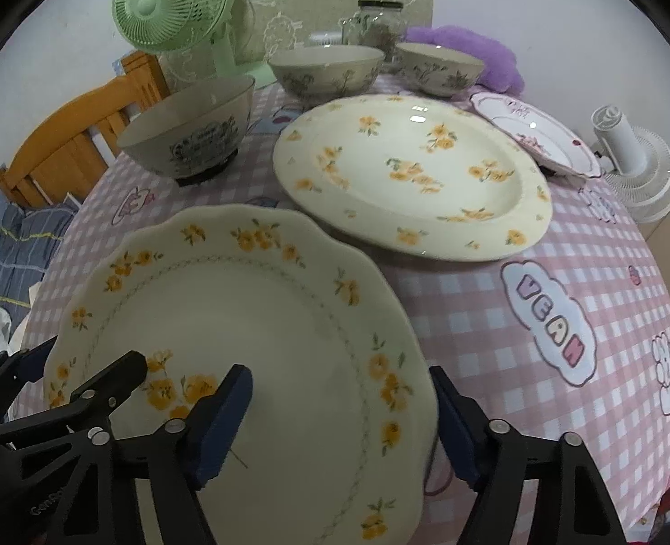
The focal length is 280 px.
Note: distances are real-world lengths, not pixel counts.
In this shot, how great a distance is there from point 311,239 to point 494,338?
11.1 cm

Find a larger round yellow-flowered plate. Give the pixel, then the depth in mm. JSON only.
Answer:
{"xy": [410, 176], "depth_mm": 199}

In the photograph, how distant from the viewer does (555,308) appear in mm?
139

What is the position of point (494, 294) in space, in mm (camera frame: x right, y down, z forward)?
(96, 11, 148)

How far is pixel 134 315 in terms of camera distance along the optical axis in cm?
13.5

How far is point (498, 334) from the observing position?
13.4cm

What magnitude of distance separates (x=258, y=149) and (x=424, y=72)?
22.7cm

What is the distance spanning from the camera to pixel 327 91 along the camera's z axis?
23.6 centimetres

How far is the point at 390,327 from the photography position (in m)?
0.106

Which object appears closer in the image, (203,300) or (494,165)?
(203,300)

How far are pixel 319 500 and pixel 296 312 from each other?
0.287ft

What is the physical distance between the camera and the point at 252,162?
230 mm

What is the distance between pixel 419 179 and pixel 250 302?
14.9 cm

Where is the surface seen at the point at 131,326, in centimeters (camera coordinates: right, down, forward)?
(-12.3, 3.0, 13.2)

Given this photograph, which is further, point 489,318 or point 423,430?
point 489,318

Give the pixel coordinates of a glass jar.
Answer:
(375, 23)

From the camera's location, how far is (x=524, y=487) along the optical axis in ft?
0.278

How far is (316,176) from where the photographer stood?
160mm

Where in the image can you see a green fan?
(171,19)

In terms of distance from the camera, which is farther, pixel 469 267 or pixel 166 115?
pixel 166 115
